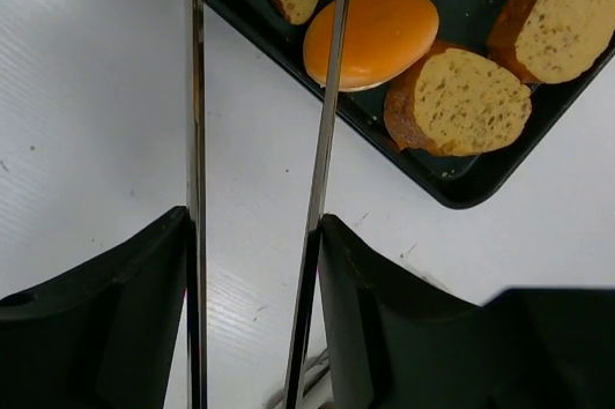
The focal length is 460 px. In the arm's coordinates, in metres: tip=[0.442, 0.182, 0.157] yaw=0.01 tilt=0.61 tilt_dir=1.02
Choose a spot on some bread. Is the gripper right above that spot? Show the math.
Bread: pixel (560, 19)
Going straight down, the gripper lands at: (179, 116)
Offset right in the image ≈ 0.255 m
Offset up in the image ≈ 0.054 m
Image right, in the arm's axes = (cos(yaw), sin(yaw)) = (cos(0.01), sin(0.01)) = (1.000, 0.010)
Image up, in the arm's axes = (-sin(yaw), cos(yaw)) = (-0.010, 1.000)
Move = offset right × image right + offset up × image up = 0.255 × (1.000, 0.010) + 0.054 × (-0.010, 1.000) = (0.254, 0.057) m
Goal = tip + move = (0.442, 0.182) + (0.254, 0.057) = (0.696, 0.239) m
Length of the move = √(0.254² + 0.057²) = 0.260 m
Lined up (within 0.02 m)? 0.260 ≥ 0.02, so no
